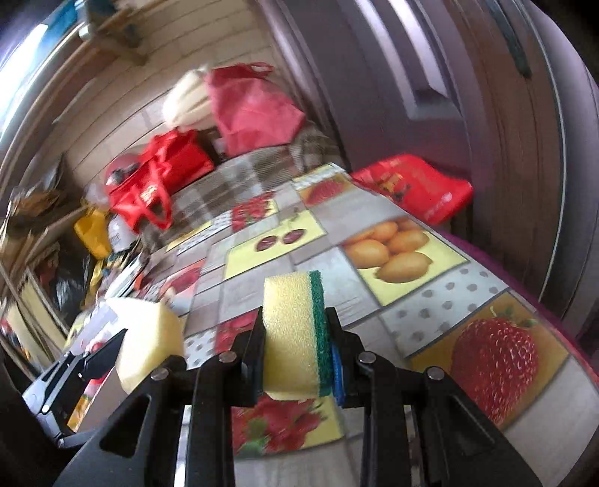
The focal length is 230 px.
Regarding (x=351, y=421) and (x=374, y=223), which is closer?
(x=351, y=421)

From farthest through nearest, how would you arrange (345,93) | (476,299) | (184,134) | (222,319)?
(184,134) → (345,93) → (222,319) → (476,299)

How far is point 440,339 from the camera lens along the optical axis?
0.414 feet

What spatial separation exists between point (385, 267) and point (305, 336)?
142 mm

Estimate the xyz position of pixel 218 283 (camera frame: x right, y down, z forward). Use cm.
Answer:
(-11.4, 4.4, 31.9)

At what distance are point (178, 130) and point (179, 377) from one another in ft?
2.527

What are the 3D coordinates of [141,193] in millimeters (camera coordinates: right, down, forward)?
(-519, -197, 623)

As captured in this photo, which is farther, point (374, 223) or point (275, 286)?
point (374, 223)

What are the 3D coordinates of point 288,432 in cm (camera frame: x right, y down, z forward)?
(-0.6, 11.9, 11.9)

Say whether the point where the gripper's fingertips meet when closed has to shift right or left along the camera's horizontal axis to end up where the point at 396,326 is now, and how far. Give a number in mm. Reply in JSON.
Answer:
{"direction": "right", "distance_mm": 72}

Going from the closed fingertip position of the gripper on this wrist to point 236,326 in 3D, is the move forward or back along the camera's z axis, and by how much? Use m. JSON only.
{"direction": "forward", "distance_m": 0.101}

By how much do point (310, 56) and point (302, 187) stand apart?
44.5 cm

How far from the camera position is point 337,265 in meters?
0.243

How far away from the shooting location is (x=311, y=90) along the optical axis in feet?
2.042

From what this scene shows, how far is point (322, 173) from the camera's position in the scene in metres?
0.497

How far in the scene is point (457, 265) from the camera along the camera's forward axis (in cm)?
16.8

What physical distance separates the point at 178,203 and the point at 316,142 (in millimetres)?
470

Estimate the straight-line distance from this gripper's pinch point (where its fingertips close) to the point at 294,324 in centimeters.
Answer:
3.4

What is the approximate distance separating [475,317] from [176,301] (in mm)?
379

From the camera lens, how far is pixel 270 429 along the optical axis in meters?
0.125

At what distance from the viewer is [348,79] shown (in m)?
0.539

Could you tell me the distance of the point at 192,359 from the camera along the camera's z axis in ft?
0.684

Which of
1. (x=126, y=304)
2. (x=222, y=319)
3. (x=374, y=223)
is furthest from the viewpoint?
(x=126, y=304)

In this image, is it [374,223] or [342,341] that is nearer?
[342,341]

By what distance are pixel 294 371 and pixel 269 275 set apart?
0.205 metres

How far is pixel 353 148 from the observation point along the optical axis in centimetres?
64.7

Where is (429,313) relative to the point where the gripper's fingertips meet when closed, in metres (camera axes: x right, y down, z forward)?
(0.097, 0.008, 0.017)
